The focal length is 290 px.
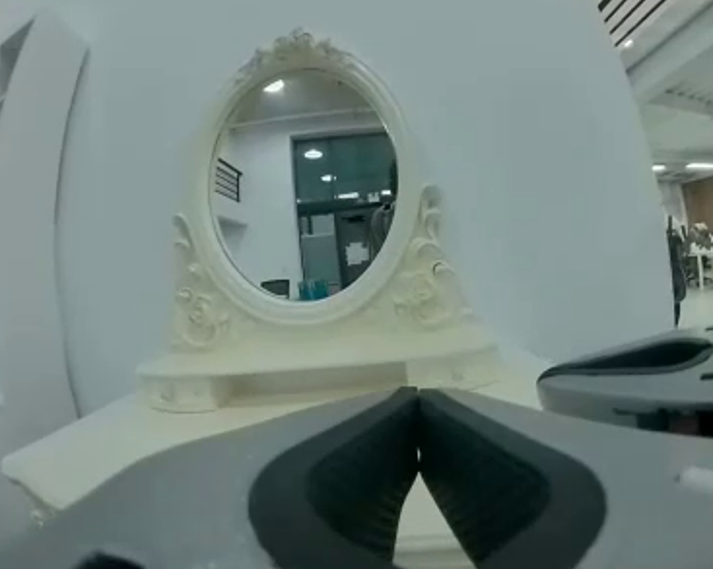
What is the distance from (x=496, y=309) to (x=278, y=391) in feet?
1.643

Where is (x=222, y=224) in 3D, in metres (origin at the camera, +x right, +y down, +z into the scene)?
(-0.317, -0.134, 0.671)

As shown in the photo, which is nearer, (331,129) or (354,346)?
(354,346)

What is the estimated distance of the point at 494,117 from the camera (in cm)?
59.5

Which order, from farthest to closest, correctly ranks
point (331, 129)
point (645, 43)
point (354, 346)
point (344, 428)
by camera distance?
1. point (645, 43)
2. point (331, 129)
3. point (354, 346)
4. point (344, 428)

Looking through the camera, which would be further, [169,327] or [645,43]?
[645,43]

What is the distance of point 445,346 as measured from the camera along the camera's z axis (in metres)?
0.503

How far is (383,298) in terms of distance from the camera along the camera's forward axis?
60.7cm

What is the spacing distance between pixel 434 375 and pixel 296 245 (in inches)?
15.97

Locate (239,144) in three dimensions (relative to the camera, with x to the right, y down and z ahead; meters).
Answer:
(-0.296, -0.332, 0.666)

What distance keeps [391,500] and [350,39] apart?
0.875 m

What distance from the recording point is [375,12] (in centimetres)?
60.4

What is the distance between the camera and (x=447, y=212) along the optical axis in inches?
24.04

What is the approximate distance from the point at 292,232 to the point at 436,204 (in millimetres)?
329

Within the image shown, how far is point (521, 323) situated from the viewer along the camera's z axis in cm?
60.7

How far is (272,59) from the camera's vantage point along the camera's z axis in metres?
0.598

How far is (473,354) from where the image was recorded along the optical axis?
1.572 feet

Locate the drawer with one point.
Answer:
(436, 554)

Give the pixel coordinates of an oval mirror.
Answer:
[304,189]
